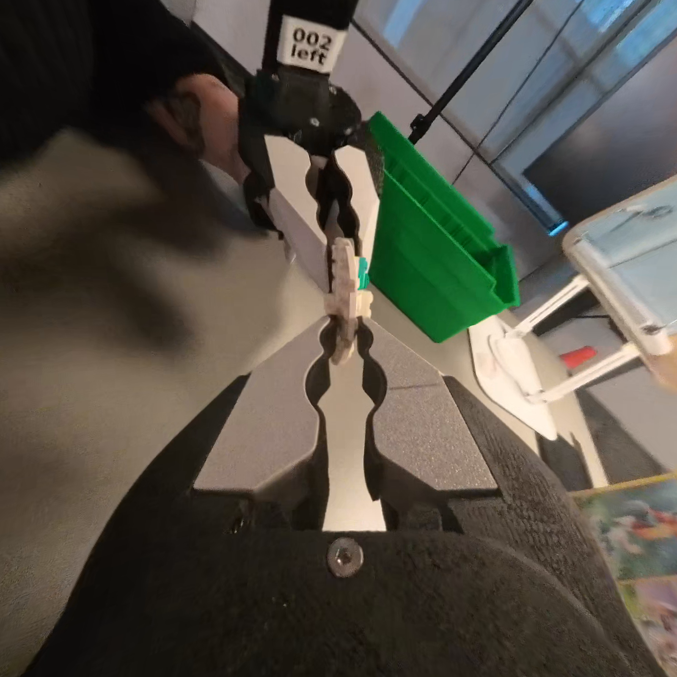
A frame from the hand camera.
Measured from the camera, the green bin @ <437, 249> is 308 millimetres away.
Relative to the camera, the spot at pixel <300, 347> sits at a depth of 109 millimetres.
The picture puts the spot at pixel <134, 274> at a depth of 202 millimetres.
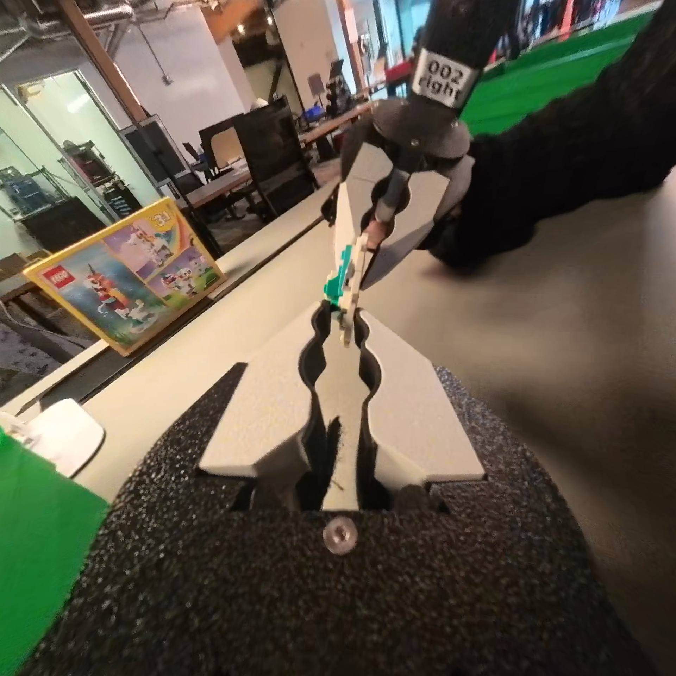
Measured from the camera, the desk @ <512, 311> is 229 millimetres away.
Relative to the camera, the spot at pixel <590, 113> sits at a depth of 253 millimetres.
The picture puts the spot at pixel <659, 304> at a depth of 191 millimetres.
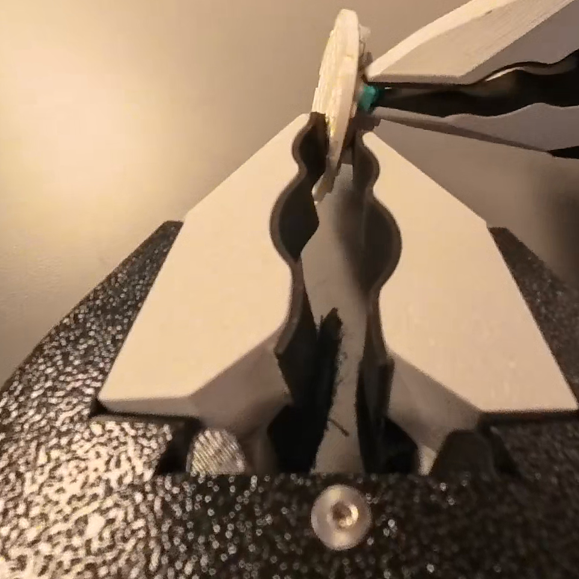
Measured from the camera, the round cream plate @ <341, 77> is 121 millimetres away.
Relative to the camera, the grey table @ <40, 40> sits at a depth of 216 millimetres.
The picture puts the spot at pixel <325, 166> at a depth of 129 millimetres.
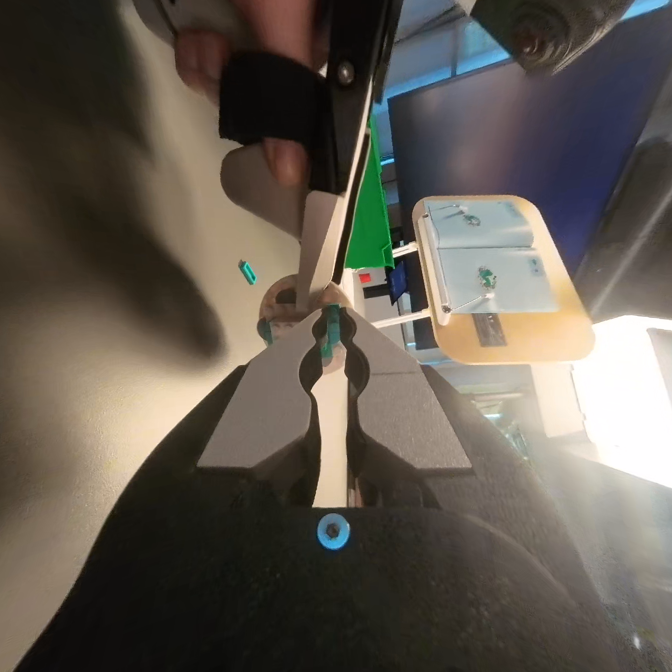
Measured from the camera, the spot at pixel <146, 13> is 122 millimetres away.
Relative to the camera, the plate @ <278, 309> sits at a depth of 152 millimetres.
The picture puts the spot at pixel <278, 286> at a depth of 152 millimetres.
